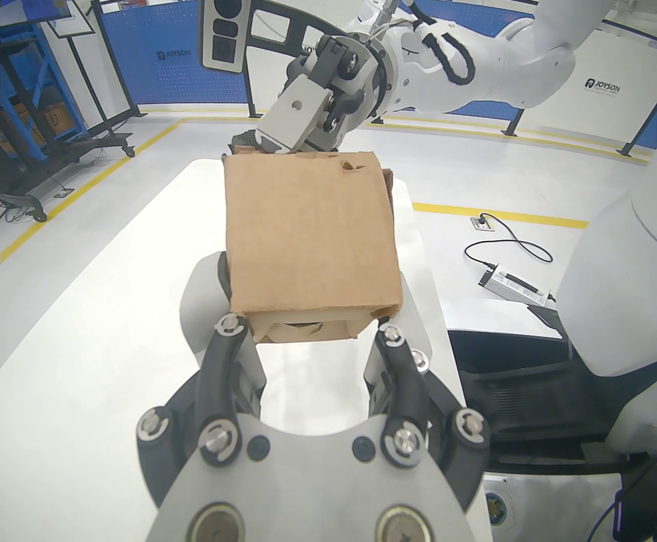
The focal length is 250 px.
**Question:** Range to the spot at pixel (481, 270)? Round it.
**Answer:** 4ft

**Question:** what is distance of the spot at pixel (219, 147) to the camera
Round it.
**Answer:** 7ft

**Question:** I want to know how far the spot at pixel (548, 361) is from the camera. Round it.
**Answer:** 2ft

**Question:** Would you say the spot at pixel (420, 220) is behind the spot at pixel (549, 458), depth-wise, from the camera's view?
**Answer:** Yes

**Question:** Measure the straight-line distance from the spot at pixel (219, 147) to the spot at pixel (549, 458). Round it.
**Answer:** 9ft

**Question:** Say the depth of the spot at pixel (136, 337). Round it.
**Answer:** 1ft

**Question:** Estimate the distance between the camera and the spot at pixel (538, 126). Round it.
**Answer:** 8ft

